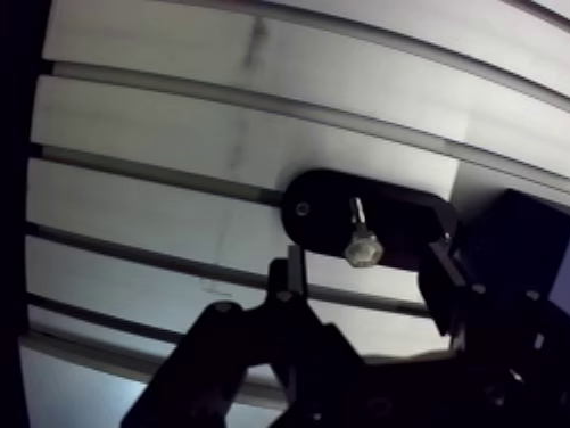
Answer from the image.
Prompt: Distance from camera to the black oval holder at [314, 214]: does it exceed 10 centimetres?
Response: Yep

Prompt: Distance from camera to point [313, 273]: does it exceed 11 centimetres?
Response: Yep

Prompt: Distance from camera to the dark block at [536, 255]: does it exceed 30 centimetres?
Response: Nope

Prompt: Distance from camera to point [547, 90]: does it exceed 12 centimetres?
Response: Yep

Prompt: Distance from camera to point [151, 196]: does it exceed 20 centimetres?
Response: Yep

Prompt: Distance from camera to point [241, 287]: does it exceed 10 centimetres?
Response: Yep

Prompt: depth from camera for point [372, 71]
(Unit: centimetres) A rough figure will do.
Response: The camera is 22 centimetres from point [372, 71].

